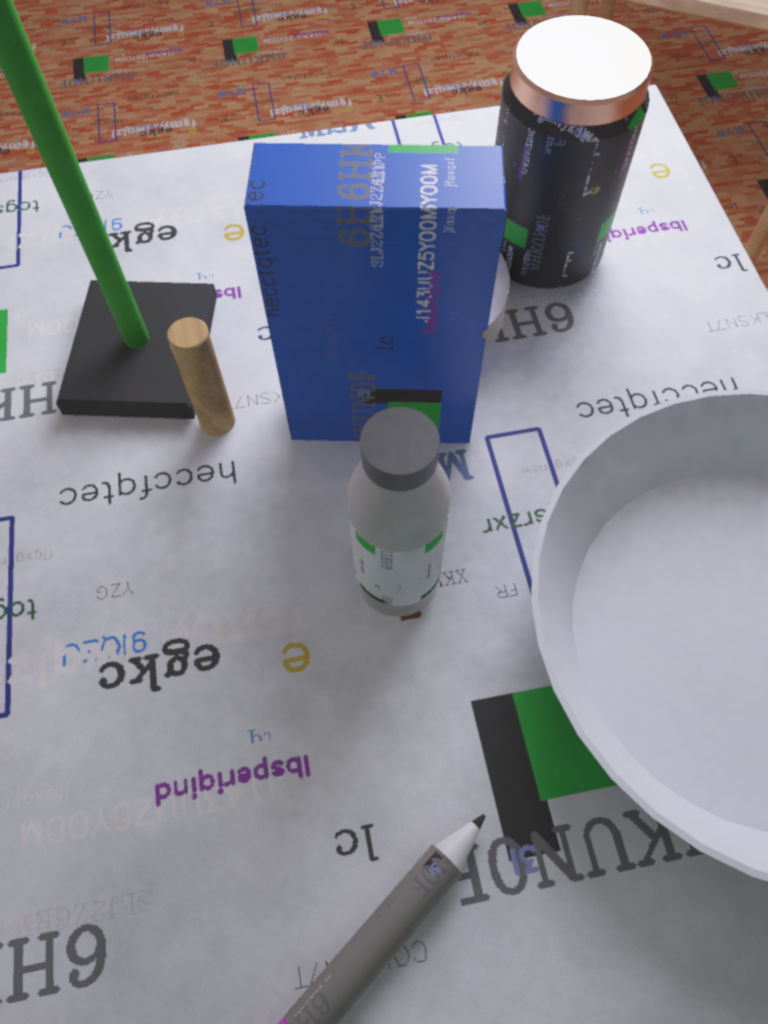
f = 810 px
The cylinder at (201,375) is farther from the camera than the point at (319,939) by 6.7 cm.
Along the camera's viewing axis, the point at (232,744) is 38.4 cm out.
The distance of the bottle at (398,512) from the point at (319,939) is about 18.7 cm.
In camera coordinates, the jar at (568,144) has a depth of 41.3 cm.
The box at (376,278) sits 34.5 cm from the camera.
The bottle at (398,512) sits 32.0 cm from the camera.
